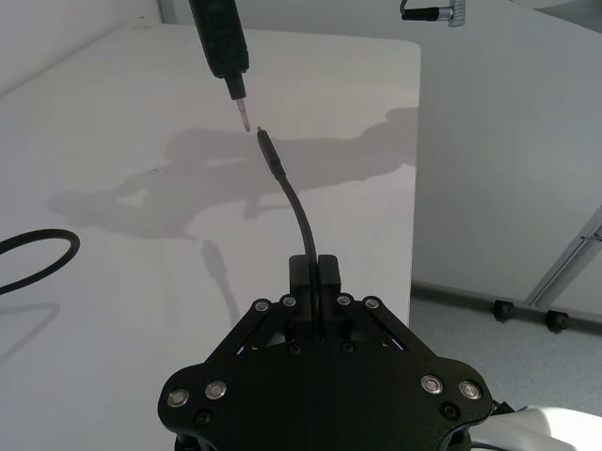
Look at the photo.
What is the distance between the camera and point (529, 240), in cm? Estimated at 92.4 cm.
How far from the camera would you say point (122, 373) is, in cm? Somewhere near 24.8 cm.
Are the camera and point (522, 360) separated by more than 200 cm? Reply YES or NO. NO
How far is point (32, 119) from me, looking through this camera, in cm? Somewhere near 48.2 cm.
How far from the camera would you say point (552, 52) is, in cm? Somewhere near 66.1 cm.
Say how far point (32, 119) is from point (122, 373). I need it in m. Close to 0.407 m.
